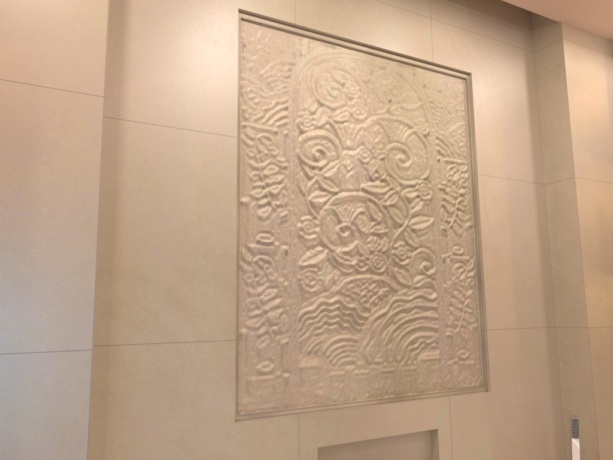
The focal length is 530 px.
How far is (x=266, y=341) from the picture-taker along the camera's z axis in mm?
1691

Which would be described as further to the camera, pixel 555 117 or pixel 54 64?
pixel 555 117

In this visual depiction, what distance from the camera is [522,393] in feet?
7.13

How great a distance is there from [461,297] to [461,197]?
16.2 inches

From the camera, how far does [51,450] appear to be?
1.21 m

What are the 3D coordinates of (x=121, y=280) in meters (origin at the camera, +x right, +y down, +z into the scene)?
(-0.51, 0.14, 1.48)

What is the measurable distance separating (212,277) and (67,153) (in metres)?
0.54

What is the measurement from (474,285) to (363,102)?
0.86 m

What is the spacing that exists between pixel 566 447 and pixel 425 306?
934 mm

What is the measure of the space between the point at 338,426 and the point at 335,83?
1.20 m

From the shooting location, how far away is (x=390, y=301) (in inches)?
76.7

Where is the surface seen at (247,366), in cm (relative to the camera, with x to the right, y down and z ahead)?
(-18, 42, 165)

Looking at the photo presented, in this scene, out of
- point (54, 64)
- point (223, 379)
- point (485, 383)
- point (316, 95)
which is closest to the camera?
point (54, 64)

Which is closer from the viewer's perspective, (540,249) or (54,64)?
(54,64)

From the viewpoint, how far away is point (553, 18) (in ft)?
7.77

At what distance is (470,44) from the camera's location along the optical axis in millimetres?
2306

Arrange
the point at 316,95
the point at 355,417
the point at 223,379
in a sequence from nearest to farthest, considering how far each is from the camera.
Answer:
the point at 223,379 → the point at 355,417 → the point at 316,95

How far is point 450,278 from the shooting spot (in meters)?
2.10

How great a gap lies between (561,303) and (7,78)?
2210 mm

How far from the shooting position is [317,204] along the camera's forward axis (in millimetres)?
1848

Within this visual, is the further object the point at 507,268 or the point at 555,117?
the point at 555,117

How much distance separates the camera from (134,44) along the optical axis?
1.58 metres

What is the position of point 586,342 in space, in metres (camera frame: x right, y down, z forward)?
(1.16, 0.47, 2.20)
